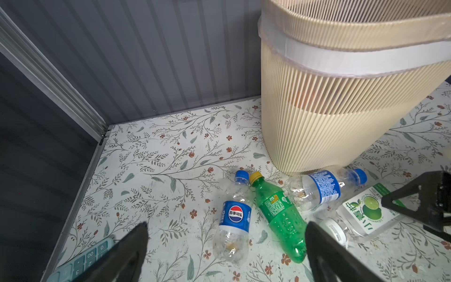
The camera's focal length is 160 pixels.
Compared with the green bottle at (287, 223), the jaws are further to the left in the image.
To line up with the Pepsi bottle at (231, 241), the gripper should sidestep right.
